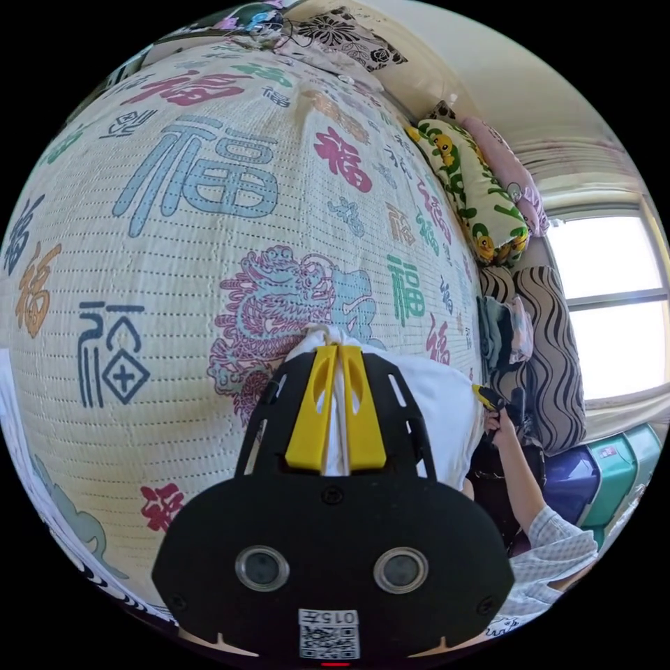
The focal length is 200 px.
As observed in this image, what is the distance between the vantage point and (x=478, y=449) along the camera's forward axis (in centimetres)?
79.3

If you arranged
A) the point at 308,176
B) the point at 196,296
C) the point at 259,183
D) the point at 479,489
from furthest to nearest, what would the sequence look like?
the point at 479,489, the point at 308,176, the point at 259,183, the point at 196,296

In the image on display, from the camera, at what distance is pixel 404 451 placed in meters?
0.06

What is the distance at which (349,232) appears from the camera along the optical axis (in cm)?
21.5

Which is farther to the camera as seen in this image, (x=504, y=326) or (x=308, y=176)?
(x=504, y=326)

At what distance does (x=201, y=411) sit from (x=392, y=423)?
11.9 centimetres

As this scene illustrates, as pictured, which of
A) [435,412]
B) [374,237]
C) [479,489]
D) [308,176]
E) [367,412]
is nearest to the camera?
[367,412]

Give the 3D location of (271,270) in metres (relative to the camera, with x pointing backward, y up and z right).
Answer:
(-0.149, 0.058, -0.055)

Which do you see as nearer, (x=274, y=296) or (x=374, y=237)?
(x=274, y=296)

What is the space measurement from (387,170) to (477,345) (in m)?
0.63

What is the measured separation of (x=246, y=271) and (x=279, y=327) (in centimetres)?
5.1

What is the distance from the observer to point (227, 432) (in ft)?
0.38

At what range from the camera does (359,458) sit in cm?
6.1

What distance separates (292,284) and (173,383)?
11.9 centimetres

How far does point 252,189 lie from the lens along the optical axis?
0.14 metres

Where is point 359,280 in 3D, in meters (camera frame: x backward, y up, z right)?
(-0.218, 0.069, 0.025)

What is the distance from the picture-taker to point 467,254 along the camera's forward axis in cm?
74.9

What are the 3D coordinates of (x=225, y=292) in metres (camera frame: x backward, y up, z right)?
(-0.124, 0.035, -0.081)

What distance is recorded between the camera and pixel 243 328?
132 mm

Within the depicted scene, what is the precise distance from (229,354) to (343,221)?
7.64 inches

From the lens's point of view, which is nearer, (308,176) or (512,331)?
(308,176)

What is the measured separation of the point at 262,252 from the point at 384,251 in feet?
0.60

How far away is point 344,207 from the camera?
216 mm
